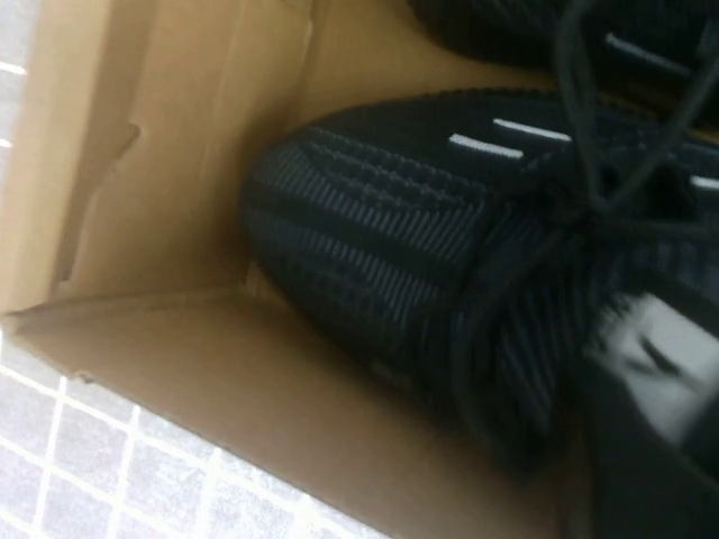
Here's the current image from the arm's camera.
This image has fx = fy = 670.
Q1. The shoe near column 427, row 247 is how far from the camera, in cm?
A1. 18 cm.

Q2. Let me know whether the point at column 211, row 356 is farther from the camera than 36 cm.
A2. No.

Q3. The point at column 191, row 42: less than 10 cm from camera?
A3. No.

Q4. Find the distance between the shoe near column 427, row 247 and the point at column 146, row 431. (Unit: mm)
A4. 212 mm.

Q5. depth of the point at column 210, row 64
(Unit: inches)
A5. 9 in.

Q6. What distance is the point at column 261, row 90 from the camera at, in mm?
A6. 260 mm.

